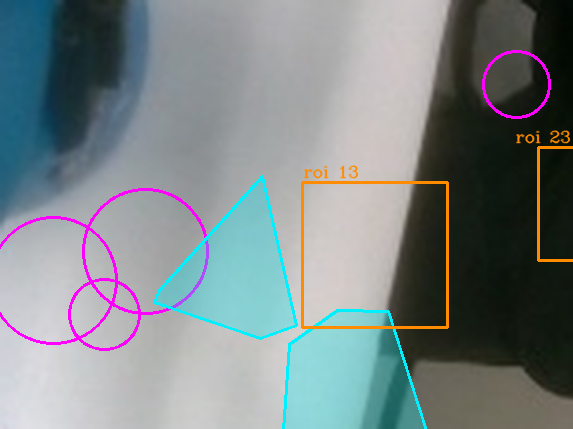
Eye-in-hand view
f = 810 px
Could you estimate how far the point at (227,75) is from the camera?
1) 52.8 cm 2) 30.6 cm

2) 30.6 cm

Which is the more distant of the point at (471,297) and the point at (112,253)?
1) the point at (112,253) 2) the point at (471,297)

2) the point at (471,297)

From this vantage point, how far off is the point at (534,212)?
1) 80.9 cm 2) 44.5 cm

2) 44.5 cm

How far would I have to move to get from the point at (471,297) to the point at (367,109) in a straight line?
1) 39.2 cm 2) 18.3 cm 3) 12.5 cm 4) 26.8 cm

2) 18.3 cm

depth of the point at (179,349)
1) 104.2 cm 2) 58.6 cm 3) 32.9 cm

3) 32.9 cm

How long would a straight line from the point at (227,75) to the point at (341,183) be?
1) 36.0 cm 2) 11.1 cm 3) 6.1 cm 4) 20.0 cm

3) 6.1 cm

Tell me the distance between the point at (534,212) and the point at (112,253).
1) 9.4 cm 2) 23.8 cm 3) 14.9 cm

2) 23.8 cm

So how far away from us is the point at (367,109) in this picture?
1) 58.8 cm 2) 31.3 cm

2) 31.3 cm

